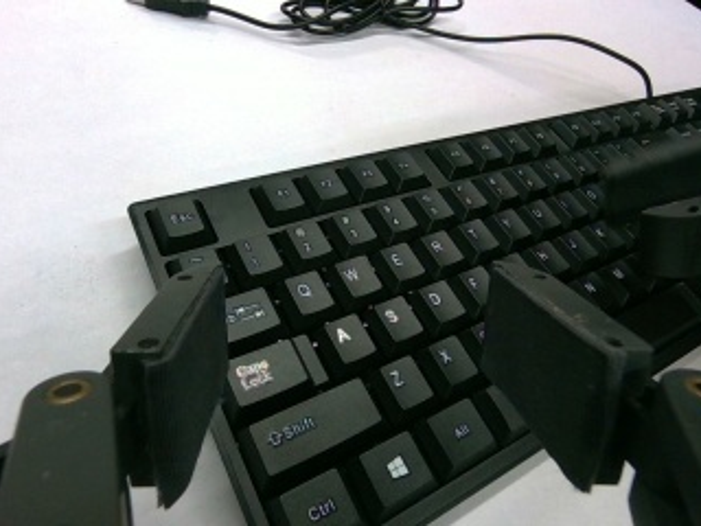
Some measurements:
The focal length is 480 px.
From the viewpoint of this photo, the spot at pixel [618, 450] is 2.8 inches away.
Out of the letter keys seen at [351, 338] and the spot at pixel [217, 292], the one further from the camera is the letter keys seen at [351, 338].
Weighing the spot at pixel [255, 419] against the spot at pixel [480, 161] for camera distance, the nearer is the spot at pixel [255, 419].
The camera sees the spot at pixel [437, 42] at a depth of 12.8 inches.
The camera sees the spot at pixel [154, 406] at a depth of 2.6 inches.
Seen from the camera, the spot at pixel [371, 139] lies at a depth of 9.6 inches.
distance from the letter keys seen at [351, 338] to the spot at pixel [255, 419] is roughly 1.5 inches
